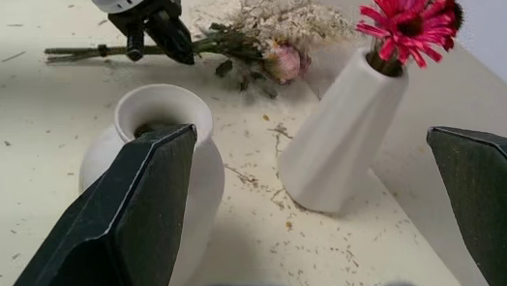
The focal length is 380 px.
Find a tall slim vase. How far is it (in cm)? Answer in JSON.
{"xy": [330, 155], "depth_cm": 30.4}
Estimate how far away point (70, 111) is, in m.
0.34
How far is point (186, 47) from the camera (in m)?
0.39
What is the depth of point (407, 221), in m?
0.38
